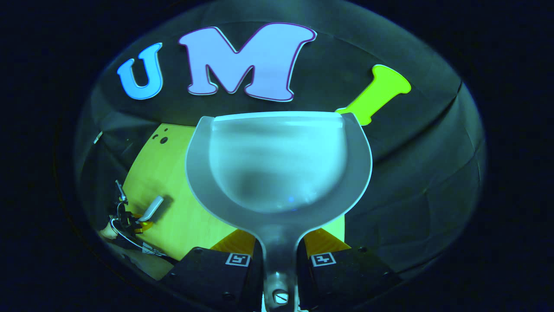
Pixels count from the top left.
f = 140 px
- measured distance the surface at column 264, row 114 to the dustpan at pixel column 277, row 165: 7.2 cm
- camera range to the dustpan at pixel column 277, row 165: 15.9 cm
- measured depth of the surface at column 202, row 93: 39.3 cm
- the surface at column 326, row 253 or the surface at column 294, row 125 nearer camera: the surface at column 326, row 253
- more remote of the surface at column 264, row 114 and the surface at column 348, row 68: the surface at column 348, row 68
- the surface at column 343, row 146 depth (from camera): 15.5 cm
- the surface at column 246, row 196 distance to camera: 14.5 cm
